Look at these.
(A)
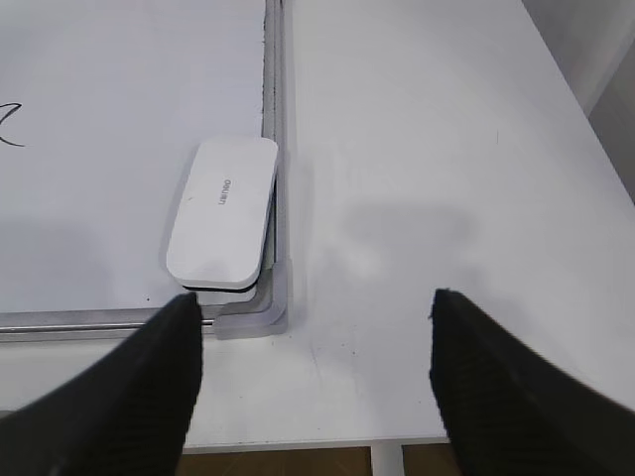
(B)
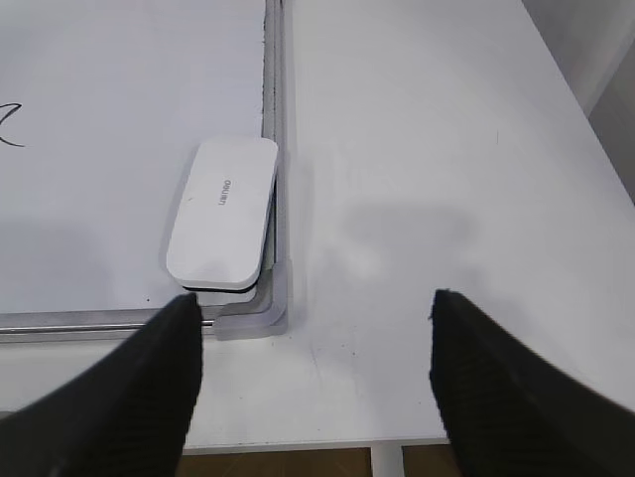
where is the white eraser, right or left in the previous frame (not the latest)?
left
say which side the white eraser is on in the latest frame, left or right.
left
